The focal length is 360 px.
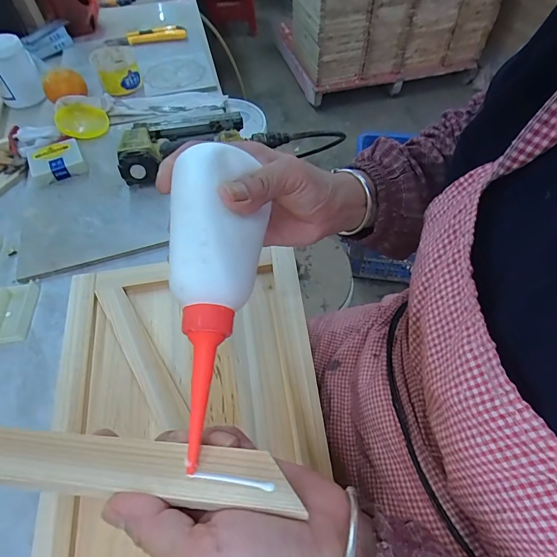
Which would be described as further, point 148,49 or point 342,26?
point 342,26

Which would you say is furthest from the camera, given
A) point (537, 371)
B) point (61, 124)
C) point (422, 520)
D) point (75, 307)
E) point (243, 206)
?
point (61, 124)

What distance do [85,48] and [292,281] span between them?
0.784 meters

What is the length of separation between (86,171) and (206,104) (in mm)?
247

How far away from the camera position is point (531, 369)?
153mm

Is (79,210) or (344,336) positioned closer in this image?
(344,336)

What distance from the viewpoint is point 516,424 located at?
156mm

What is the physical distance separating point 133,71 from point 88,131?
15.8 centimetres

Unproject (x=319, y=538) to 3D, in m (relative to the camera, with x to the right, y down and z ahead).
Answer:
(0.018, 0.115, 0.160)

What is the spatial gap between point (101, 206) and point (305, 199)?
377 millimetres

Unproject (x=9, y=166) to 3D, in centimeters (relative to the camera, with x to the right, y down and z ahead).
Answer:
(-41.5, -17.4, 55.5)

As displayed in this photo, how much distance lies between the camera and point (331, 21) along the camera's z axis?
5.155ft

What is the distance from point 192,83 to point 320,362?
0.573 m

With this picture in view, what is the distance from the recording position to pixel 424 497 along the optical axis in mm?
273

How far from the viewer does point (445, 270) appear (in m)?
0.219

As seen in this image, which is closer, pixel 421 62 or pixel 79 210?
pixel 79 210

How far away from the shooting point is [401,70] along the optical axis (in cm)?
184.5

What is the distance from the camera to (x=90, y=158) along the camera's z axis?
1.831 ft

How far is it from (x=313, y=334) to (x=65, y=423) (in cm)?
28.3

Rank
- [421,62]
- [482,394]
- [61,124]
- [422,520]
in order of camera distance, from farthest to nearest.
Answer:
[421,62] → [61,124] → [422,520] → [482,394]

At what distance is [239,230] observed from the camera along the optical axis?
215 mm

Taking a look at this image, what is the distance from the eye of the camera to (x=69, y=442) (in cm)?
19.4

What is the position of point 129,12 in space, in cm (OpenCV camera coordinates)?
(-42.8, -76.4, 103.3)
